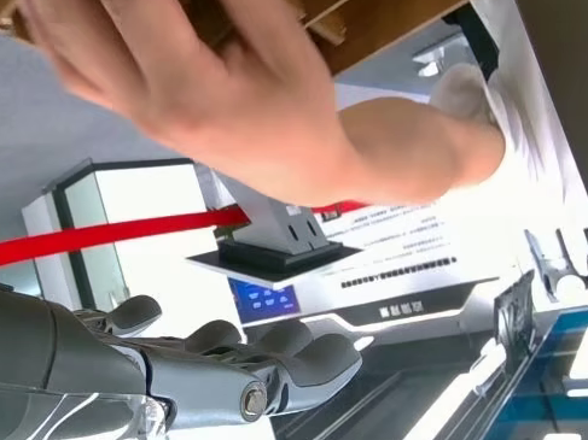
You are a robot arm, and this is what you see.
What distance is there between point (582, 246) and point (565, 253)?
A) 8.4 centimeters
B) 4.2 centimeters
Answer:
A)
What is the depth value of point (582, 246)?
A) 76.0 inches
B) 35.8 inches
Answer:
A)
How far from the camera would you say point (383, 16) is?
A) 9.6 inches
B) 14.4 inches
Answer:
A)
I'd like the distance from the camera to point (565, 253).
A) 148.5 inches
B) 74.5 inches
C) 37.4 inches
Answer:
B)
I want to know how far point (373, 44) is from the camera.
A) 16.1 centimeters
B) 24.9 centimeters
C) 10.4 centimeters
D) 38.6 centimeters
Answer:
B)
